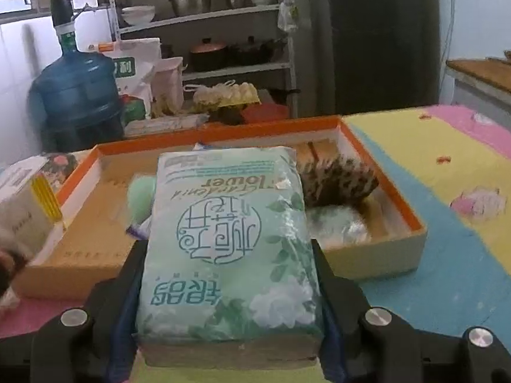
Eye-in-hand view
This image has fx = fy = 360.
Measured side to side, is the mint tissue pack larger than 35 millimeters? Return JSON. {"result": true}
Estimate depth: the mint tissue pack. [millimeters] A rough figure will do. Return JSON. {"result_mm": 91}
